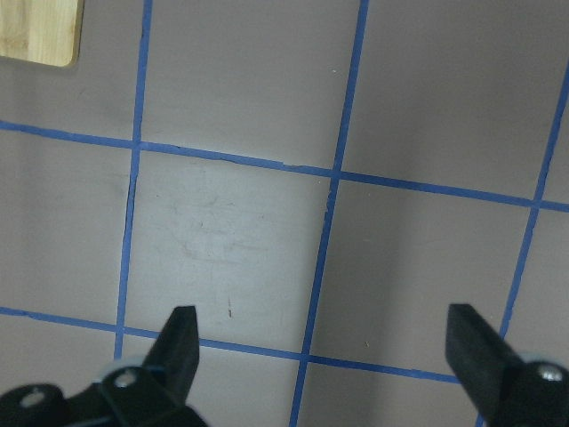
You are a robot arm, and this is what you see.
the point at (507, 48) distance from lens - 46 cm
additional distance the point at (141, 321) beyond the point at (437, 13) - 7 cm
the point at (180, 28) depth from viewpoint - 47 cm
the point at (180, 28) to the point at (68, 241) dist - 29 cm
the point at (372, 231) depth - 50 cm
the point at (381, 27) z-depth - 46 cm
